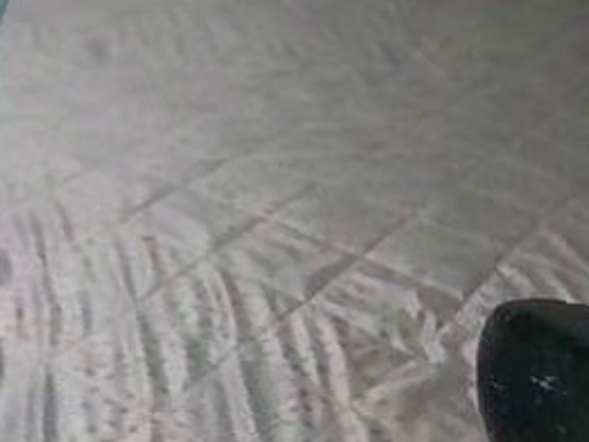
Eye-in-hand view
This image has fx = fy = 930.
Camera distance of the spot at (288, 207) in cm? A rough figure will do. 88
Estimate the camera's range to the spot at (578, 60). [cm] A rough figure will do. 134
what is distance of the spot at (438, 225) to the camera
[cm] A rough figure will do. 89
Tell me which of the spot at (263, 164) and the spot at (134, 357) sits nearer to the lens. spot at (134, 357)
How far would I have to move to get from the spot at (263, 164) to the spot at (390, 109) in a straight line in cm? A rough figure will do. 23
Is the camera more than 50 centimeters away from the spot at (390, 109)? Yes.
